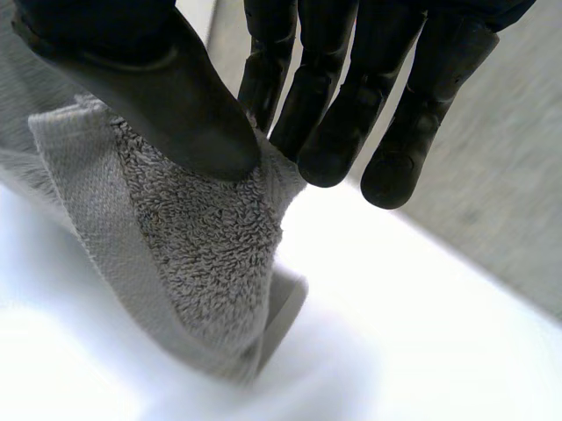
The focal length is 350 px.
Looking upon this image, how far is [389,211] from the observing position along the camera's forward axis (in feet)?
2.207

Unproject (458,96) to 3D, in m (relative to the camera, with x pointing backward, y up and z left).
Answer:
(-0.574, 0.185, -0.302)

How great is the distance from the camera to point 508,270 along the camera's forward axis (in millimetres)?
576

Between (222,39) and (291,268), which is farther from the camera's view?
(222,39)

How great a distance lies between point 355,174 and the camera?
71.9cm

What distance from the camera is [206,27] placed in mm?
906

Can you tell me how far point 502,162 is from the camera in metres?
0.551

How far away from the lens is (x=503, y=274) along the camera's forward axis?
582 millimetres

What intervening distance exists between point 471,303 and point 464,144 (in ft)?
0.861

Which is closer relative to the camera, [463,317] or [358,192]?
[463,317]

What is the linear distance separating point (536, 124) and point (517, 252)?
0.203m

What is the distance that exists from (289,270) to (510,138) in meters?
0.408

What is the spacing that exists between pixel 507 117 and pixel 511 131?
2.3 centimetres

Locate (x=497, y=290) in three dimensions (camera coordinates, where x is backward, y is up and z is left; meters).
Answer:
(-0.561, -0.136, -0.359)

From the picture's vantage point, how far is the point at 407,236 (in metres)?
0.620

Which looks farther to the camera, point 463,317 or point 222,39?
point 222,39

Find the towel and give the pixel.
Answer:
(194,246)

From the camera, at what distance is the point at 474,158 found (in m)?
0.577
